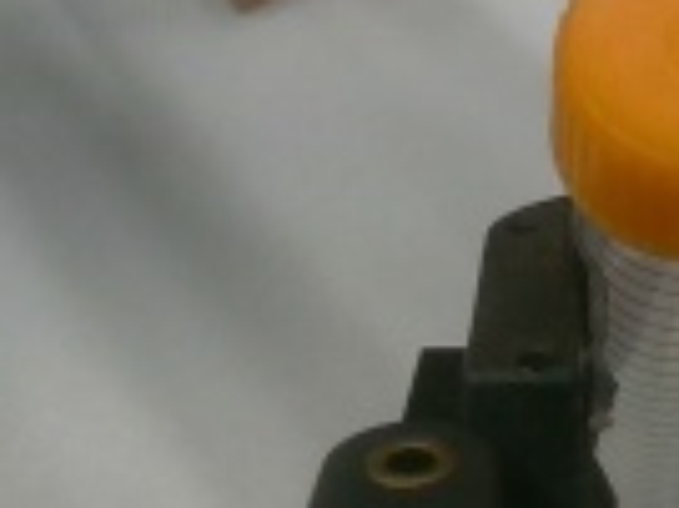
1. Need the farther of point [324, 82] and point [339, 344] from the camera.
point [324, 82]
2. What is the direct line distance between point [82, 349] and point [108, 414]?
1.8 centimeters
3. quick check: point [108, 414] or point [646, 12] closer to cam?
point [646, 12]
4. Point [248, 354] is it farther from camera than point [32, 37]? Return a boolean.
false
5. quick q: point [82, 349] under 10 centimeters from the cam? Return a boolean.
false
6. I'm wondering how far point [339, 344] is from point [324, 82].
7.9 centimeters
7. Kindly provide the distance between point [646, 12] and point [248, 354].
19.5 centimeters
